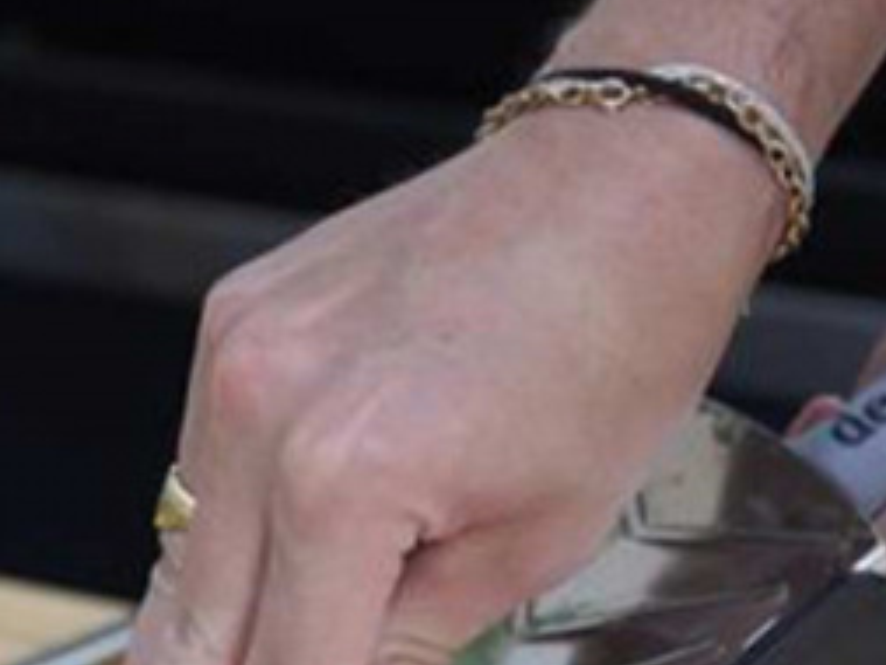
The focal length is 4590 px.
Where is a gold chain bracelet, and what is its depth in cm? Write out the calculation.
Pixel: (695, 99)
Edges: (534, 78), (810, 162)
Span in pixels = sqrt((810 - 534)^2 + (162 - 78)^2) = 288 px
Physical span: about 6.0 cm
Distance = focal length * physical span / span in pixels = 4590 * 6.0 / 288 = 95.6 cm
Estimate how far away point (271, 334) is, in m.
0.930
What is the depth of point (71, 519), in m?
1.356
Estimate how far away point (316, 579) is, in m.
0.917
